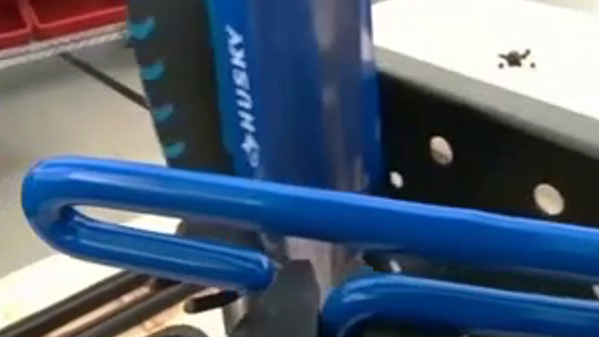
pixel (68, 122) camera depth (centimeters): 295
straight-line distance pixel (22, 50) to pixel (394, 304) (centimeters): 346
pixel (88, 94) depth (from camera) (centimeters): 322
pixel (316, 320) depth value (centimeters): 8
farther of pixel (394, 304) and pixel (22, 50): pixel (22, 50)
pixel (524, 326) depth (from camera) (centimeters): 8
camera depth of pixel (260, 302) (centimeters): 8
